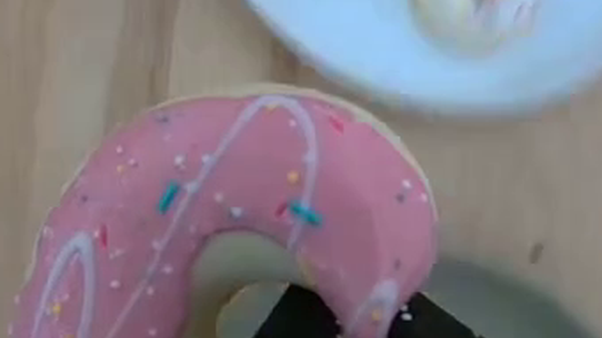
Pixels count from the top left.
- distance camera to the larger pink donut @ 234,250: 9.2 cm
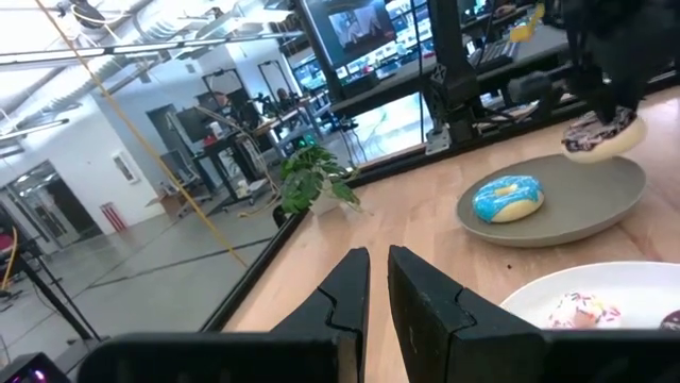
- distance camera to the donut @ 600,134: 36.4 cm
